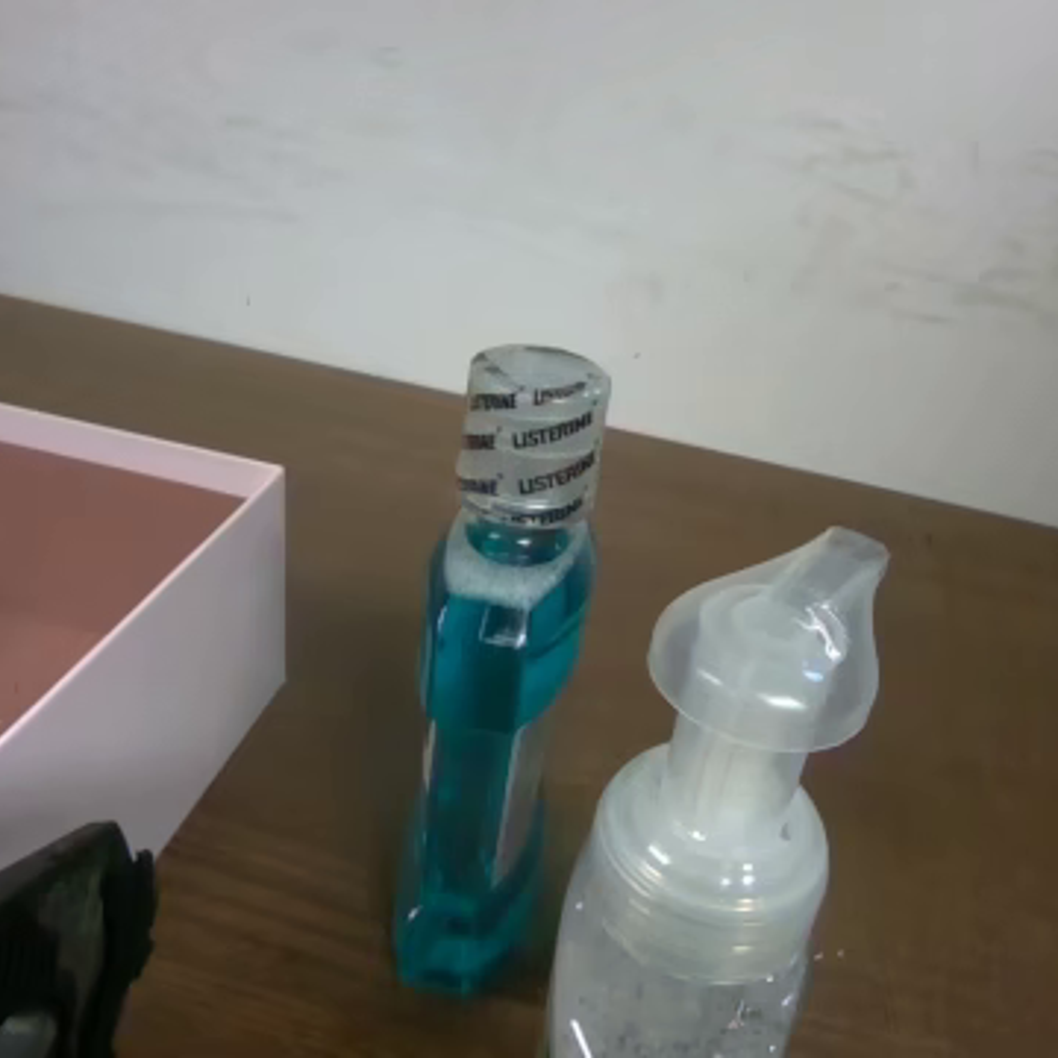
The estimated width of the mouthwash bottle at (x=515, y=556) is 3.3 cm.
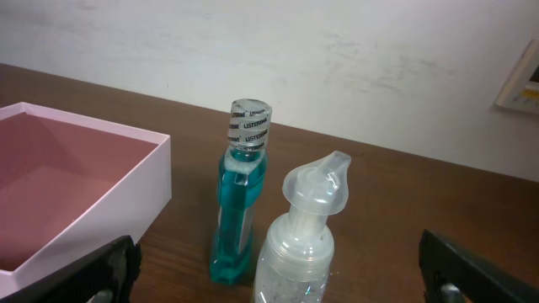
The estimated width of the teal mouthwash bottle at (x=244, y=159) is 3.3 cm.
